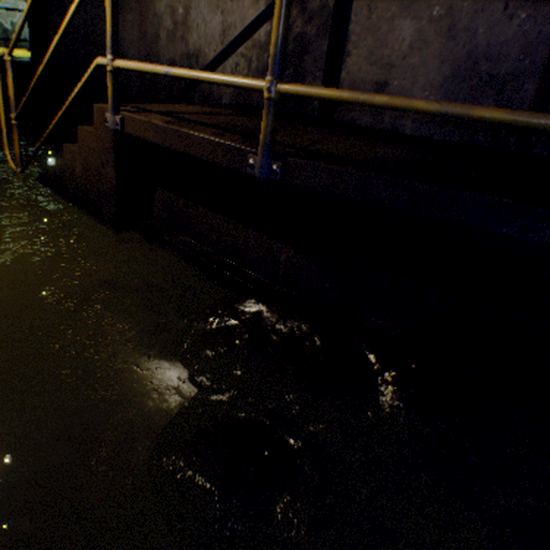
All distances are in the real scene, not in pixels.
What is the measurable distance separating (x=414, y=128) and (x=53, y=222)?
2715 millimetres

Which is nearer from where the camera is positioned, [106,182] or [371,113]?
[106,182]

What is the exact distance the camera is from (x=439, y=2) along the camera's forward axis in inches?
107

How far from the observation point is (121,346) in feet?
7.39

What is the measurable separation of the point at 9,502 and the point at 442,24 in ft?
10.0

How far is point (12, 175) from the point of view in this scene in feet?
13.9

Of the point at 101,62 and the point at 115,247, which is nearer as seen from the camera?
the point at 101,62

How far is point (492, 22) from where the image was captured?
8.69ft

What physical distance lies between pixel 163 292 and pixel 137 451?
1.10 m

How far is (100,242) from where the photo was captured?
3.08m

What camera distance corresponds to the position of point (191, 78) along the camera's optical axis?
2147 mm

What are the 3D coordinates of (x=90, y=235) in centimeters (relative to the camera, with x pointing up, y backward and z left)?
(28, -317, 130)

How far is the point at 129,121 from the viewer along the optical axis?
8.61 feet

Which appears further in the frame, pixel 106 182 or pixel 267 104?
pixel 106 182

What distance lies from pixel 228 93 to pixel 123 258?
6.23ft

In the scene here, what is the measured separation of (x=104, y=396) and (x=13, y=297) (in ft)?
3.45

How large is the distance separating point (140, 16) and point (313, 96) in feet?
12.1

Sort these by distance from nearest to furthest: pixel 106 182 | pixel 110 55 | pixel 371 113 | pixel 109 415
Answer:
pixel 109 415 < pixel 110 55 < pixel 106 182 < pixel 371 113

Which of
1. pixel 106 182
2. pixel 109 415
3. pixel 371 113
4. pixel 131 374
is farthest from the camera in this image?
pixel 371 113

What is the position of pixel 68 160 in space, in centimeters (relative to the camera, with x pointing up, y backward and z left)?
(84, -328, 151)

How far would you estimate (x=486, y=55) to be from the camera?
271 cm

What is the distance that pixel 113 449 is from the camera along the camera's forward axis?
1.68m

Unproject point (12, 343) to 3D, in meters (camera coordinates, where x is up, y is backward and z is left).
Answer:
(-0.33, -2.14, 1.27)
